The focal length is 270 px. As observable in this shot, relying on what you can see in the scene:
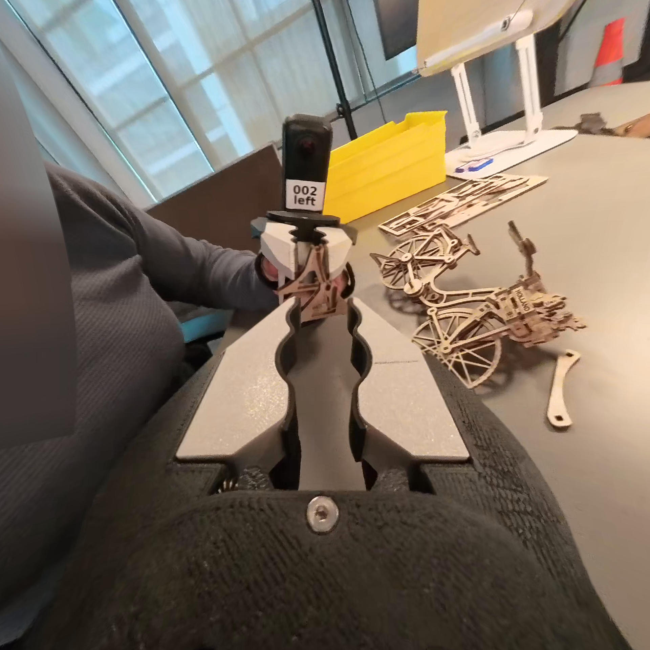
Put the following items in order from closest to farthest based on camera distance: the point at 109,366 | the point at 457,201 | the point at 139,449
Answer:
the point at 139,449 < the point at 109,366 < the point at 457,201

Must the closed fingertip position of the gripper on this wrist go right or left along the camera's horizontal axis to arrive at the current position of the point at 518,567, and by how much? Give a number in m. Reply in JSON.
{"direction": "right", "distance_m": 0.031}

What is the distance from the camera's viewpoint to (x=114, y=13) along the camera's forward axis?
81.93 inches

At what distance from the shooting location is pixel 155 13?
207.4cm

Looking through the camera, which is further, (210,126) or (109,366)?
(210,126)

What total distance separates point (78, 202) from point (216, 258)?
0.166 metres

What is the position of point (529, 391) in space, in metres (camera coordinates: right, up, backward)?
(0.124, -0.040, -0.165)

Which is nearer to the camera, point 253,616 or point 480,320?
point 253,616

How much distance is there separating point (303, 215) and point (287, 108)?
2.792 m

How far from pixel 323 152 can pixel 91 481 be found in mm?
344

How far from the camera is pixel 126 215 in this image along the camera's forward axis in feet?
1.073

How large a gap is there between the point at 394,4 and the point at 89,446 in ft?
5.134

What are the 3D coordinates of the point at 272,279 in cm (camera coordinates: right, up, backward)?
(-4.5, 3.9, -23.3)

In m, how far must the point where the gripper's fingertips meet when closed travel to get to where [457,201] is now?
0.333

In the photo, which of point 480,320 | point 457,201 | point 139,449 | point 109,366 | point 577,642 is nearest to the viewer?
point 577,642

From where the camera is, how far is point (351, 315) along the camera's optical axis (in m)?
0.123

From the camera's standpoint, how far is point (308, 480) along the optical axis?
0.178 m

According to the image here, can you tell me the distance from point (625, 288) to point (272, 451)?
26.0 centimetres

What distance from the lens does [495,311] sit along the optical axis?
189mm

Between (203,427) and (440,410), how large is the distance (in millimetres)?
63

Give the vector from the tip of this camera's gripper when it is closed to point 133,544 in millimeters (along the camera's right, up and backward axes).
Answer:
(-34, -53, 104)

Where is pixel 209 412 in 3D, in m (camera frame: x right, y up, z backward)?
(-0.032, -0.024, -0.074)

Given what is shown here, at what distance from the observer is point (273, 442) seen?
6.9 centimetres

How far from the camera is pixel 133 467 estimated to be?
62 mm

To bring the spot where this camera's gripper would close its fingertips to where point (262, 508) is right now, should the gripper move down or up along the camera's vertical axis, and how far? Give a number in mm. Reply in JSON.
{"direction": "down", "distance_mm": 48}

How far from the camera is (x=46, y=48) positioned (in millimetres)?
2216

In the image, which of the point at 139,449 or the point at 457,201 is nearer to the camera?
the point at 139,449
